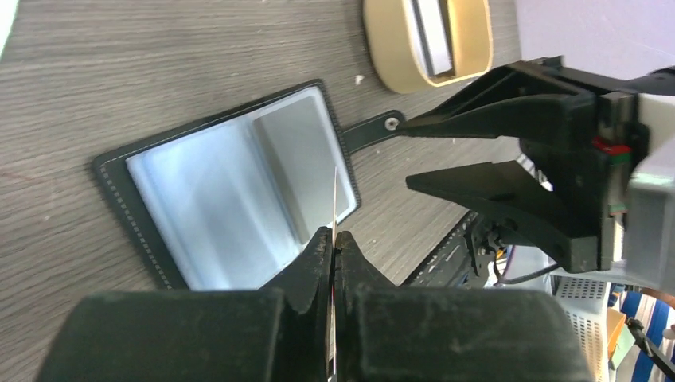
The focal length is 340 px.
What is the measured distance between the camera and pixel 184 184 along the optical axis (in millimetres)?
166

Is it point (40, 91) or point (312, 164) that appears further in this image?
point (312, 164)

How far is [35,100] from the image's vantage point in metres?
0.134

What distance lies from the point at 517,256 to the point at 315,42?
515 mm

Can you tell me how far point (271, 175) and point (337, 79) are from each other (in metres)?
0.103

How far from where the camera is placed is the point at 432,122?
0.209 metres

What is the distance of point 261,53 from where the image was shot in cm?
21.1

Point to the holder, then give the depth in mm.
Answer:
(231, 199), 184 mm

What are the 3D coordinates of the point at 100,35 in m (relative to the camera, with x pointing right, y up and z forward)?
(-0.104, 0.069, 0.149)

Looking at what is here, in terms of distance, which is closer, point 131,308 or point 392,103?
point 131,308

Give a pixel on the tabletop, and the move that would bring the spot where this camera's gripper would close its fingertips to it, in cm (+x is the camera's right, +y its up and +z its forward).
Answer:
(119, 72), offset (-9.6, 7.3, 0.5)

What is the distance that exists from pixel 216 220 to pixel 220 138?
0.043 metres

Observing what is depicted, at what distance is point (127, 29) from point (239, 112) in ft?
0.208

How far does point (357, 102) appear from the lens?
0.280 m

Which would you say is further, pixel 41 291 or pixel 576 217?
pixel 576 217

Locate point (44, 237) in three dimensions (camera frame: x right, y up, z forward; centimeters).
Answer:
(-11.7, -1.8, 13.6)

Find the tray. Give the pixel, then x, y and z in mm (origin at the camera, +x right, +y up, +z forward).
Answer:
[382, 48], at (36, 117, 276)

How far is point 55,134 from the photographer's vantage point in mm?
138

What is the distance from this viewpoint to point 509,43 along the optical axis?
58.1 cm

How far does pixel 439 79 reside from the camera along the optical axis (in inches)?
14.26
